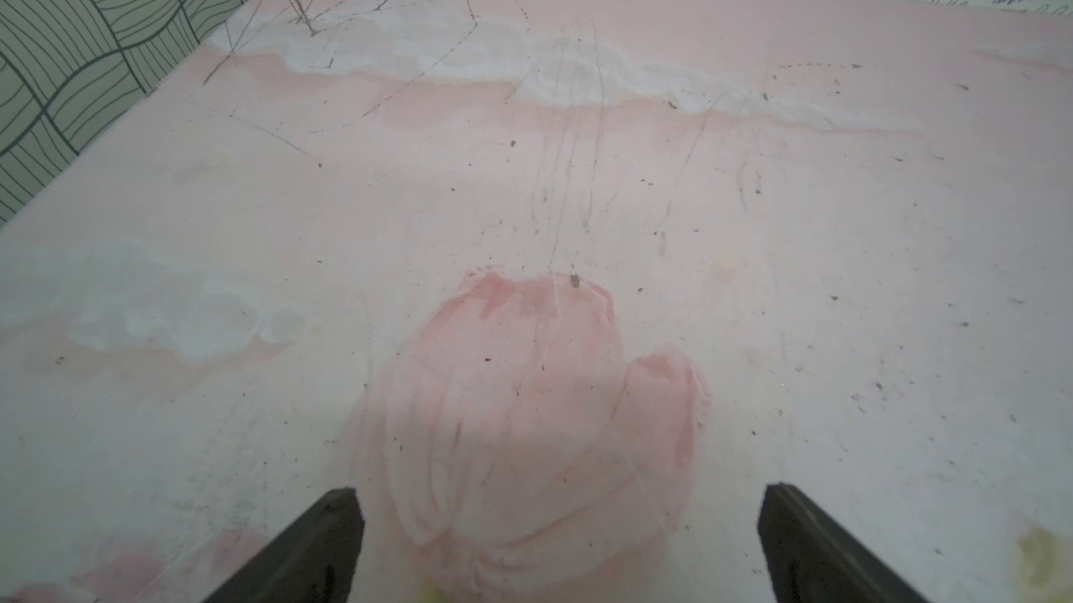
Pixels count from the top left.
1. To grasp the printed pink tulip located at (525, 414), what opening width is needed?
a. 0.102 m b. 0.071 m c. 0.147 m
a
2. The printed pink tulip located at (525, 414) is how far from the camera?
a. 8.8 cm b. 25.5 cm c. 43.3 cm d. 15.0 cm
d
